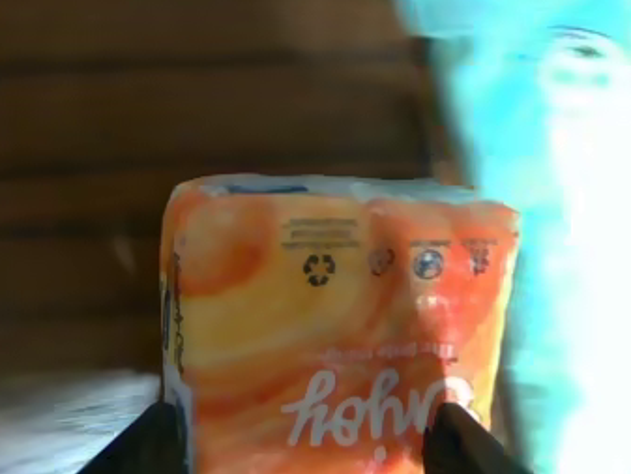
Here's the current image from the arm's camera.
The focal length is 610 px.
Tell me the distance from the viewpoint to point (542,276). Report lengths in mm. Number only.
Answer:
102
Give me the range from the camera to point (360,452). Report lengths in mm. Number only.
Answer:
87
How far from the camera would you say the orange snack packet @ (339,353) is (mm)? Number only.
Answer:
84
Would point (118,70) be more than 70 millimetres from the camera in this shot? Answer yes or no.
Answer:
Yes
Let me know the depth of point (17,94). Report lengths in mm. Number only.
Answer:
87
